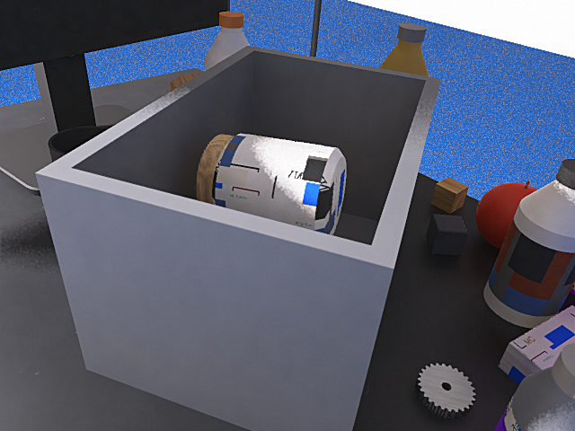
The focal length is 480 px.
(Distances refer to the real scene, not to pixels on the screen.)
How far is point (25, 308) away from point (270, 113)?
0.301 m

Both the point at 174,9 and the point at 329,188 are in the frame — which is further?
the point at 174,9

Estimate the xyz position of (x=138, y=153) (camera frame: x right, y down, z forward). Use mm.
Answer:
(-104, -44, 335)

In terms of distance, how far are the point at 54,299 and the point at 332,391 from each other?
270 mm

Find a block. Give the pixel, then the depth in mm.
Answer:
(449,195), 568 mm

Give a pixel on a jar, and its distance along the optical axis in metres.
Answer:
(274,180), 0.359 metres

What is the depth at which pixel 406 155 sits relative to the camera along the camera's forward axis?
0.316 metres

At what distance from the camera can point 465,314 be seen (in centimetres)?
43.8

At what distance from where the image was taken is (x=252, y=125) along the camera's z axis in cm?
53.6

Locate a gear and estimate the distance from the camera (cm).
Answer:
(445, 391), 35.5 cm

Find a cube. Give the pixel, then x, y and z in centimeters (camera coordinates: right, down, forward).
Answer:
(446, 234), at (16.4, 2.0, 49.4)

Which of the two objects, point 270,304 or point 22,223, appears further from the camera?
point 22,223

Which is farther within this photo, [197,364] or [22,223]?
[22,223]

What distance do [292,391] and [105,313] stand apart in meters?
0.132

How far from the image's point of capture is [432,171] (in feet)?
7.545

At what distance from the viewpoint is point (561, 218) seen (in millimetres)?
374

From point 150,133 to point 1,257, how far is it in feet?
0.759

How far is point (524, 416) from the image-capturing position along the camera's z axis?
0.263m

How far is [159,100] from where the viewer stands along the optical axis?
1.195 ft

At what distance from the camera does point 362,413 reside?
34.7cm

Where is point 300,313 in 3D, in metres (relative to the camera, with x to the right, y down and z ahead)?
(0.007, 0.052, 0.254)
